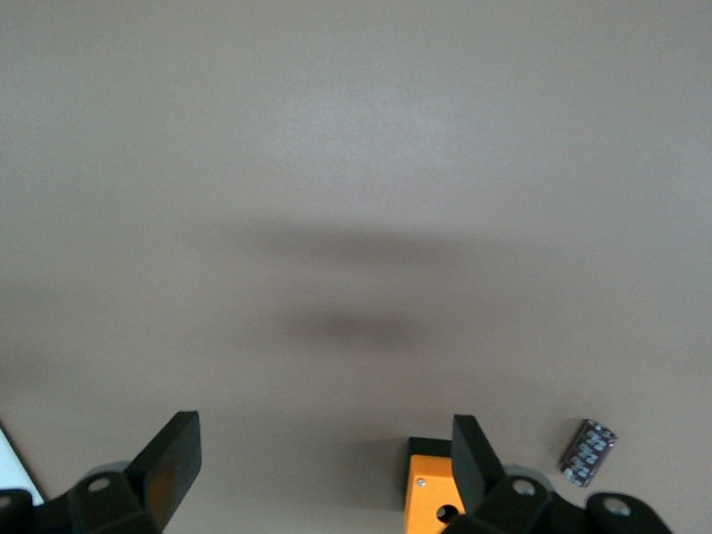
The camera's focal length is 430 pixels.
what depth is the surface at (x=302, y=460) at
Answer: Approximately 18.4 inches.
Less than 8 inches from the camera: is that where the surface at (x=253, y=431) is?
Answer: Nope.
What's the camera's distance to the surface at (x=142, y=48)?
Answer: Approximately 15.2 inches.
Is the surface at (x=131, y=217) nearer than 7 inches to the camera or not?
Answer: Nope.
Distance of the surface at (x=631, y=79) from the lens?
Answer: Approximately 14.9 inches.
How long would a straight line from the surface at (x=131, y=217) to the surface at (x=631, y=79) be?
Answer: Approximately 18.9 inches.
Can you tell how far the surface at (x=376, y=223) is from the camera?
Answer: Approximately 16.2 inches.
